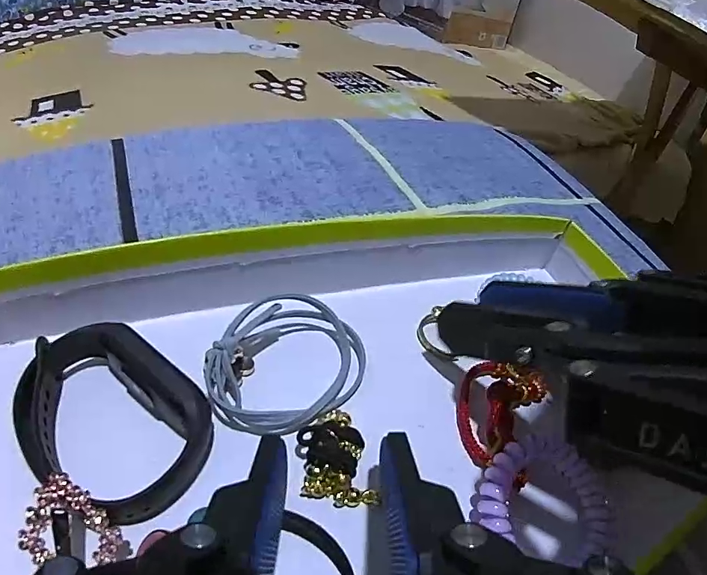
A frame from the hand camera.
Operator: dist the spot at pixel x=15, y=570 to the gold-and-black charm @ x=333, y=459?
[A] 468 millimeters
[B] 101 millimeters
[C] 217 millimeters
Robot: B
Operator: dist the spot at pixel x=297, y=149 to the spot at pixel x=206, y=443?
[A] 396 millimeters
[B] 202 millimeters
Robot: B
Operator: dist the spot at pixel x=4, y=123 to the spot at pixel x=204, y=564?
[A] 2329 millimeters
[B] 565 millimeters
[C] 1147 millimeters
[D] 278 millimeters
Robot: B
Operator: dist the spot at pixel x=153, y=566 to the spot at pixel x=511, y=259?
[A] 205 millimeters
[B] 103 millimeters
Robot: A
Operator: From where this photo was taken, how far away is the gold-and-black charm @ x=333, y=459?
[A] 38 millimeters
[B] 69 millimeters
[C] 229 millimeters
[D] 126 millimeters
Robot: D
